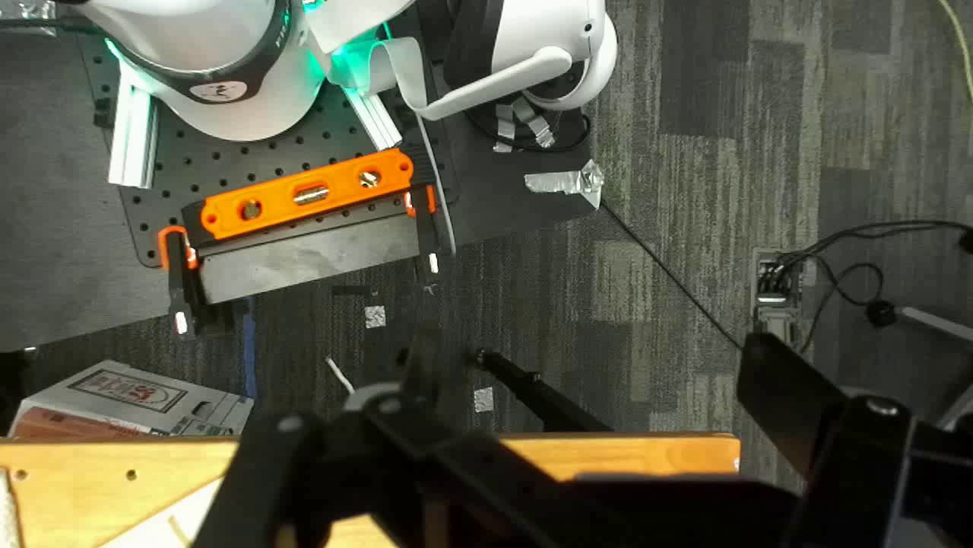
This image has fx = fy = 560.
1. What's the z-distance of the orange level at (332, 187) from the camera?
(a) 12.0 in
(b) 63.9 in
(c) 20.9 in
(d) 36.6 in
(c)
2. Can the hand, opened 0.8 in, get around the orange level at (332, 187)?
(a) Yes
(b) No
(b)
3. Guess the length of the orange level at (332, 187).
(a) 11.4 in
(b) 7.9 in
(b)
